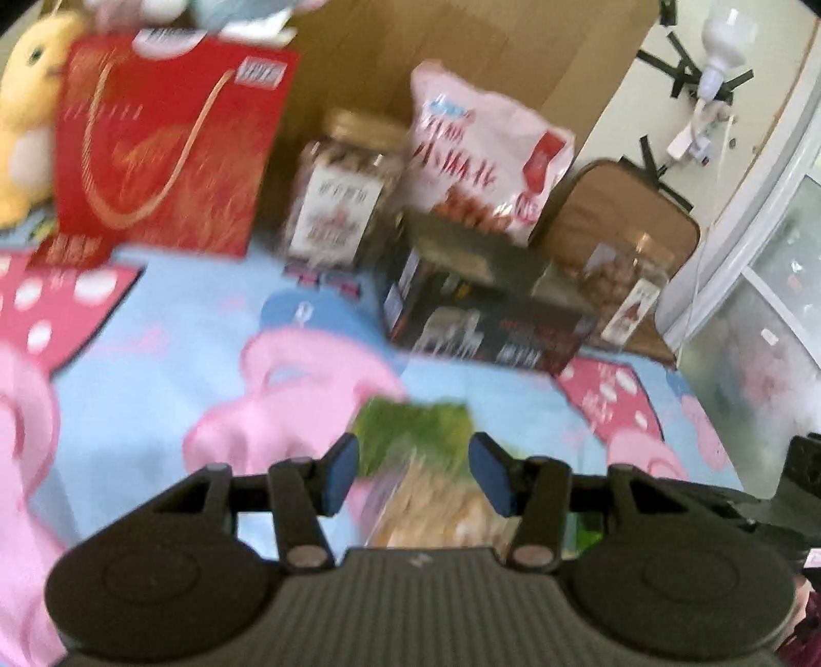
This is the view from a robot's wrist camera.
true length of the dark box: 216 millimeters
Euclidean distance the pink snack bag at (488, 160) to the red gift bag at (169, 119): 312 millimeters
distance from camera to the red gift bag at (169, 119): 200 millimeters
